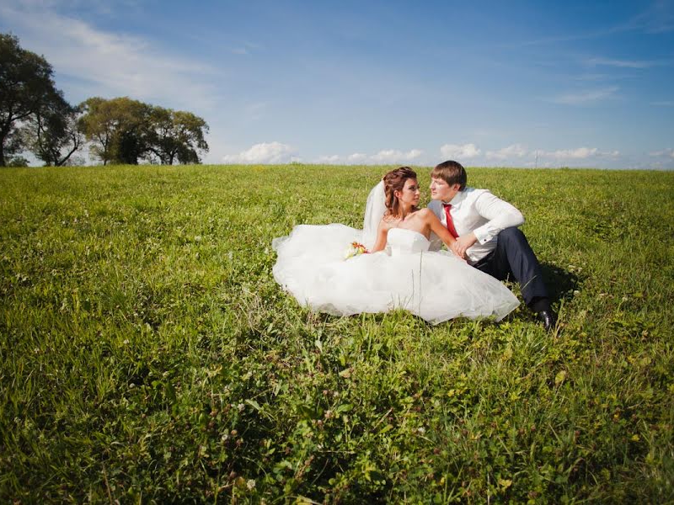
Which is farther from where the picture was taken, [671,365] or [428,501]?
[671,365]

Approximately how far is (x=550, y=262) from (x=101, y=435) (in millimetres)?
6962

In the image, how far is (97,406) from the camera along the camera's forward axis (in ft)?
9.42

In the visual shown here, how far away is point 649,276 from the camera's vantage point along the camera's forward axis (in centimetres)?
547

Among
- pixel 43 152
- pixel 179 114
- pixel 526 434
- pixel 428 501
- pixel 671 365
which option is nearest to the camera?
pixel 428 501

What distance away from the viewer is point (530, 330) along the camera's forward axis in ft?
13.5

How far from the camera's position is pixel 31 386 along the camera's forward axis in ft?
9.58

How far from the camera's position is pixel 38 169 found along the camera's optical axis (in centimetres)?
1891

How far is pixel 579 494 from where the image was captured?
7.72ft

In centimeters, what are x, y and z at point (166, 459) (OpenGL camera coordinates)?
(-123, -149, -240)

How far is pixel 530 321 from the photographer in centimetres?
452

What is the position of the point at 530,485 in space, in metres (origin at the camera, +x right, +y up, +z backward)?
(1.36, -1.64, -2.42)

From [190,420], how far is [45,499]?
932 mm

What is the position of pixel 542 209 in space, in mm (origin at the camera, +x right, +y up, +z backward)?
(6303, 1307, -10541)

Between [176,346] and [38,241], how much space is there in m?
4.93

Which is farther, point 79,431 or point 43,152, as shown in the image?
point 43,152

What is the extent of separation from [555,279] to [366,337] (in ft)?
12.1

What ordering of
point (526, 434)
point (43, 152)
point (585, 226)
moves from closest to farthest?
point (526, 434) < point (585, 226) < point (43, 152)

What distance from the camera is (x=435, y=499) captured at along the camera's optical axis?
231 centimetres

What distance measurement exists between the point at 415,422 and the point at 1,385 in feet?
11.9

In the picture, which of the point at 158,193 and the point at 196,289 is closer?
the point at 196,289

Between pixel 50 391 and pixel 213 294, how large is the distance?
217 centimetres

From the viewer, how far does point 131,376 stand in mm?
3246
